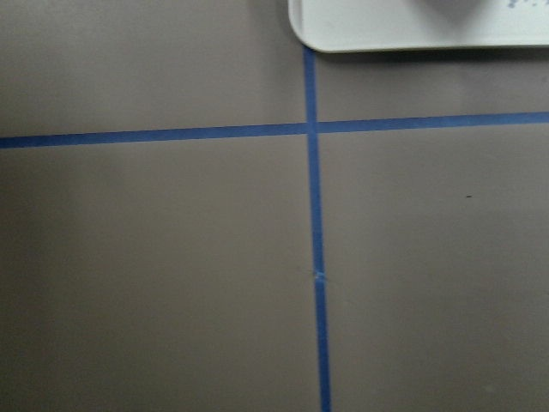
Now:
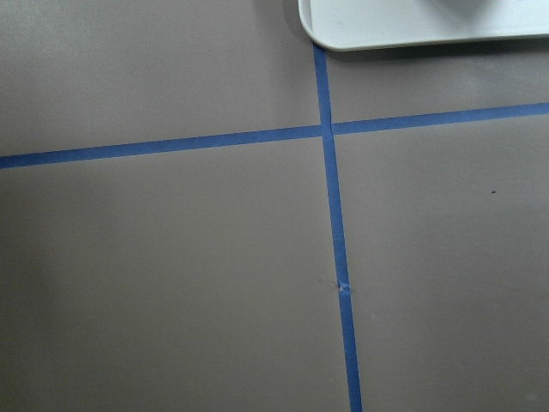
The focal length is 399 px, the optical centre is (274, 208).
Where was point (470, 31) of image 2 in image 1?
[458, 38]
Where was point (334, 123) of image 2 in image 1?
[319, 121]
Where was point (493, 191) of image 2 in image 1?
[469, 196]
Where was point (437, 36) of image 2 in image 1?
[424, 42]
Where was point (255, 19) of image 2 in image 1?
[250, 17]
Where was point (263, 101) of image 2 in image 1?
[254, 98]
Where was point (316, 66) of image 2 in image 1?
[305, 66]
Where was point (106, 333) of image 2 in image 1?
[102, 303]
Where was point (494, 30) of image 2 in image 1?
[482, 39]
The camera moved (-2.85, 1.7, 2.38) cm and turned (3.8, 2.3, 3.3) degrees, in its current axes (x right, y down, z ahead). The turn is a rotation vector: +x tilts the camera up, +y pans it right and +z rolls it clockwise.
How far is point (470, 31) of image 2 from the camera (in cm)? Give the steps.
In image 1: (458, 38)
Lens distortion: small
With the camera's turn undone = (458, 38) rotated by (-3.8, -2.3, -3.3) degrees = (426, 62)
Parallax in x = 426 - 470 = -44 px
Pixels from centre = 426 - 274 = 152 px
Depth = (focal length * move right - pixels from centre * move ahead) / parallax = (399 * (-2.85) - 152 * 2.38) / (-44) = (-1137.15 - 361.76) / (-44) = -1498.91 / (-44) = 34.1 cm
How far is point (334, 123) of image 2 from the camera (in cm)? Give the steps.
In image 1: (319, 121)
Lens distortion: small
With the camera's turn undone = (319, 121) rotated by (-3.8, -2.3, -3.3) degrees = (298, 147)
Parallax in x = 298 - 334 = -36 px
Pixels from centre = 298 - 274 = 24 px
Depth = (focal length * move right - pixels from centre * move ahead) / parallax = (399 * (-2.85) - 24 * 2.38) / (-36) = (-1137.15 - 57.12) / (-36) = -1194.27 / (-36) = 33.2 cm
